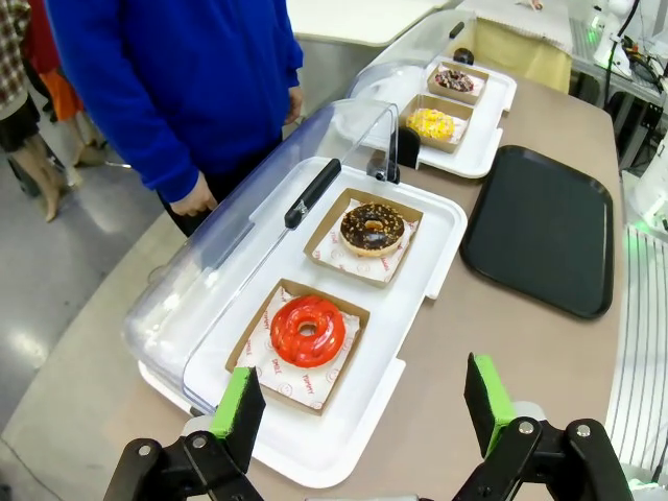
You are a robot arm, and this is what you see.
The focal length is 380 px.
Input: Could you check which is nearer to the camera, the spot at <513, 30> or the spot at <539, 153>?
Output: spot at <539, 153>
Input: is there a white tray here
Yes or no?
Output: yes
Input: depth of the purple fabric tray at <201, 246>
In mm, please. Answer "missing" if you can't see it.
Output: missing
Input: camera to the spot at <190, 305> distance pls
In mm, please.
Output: 308
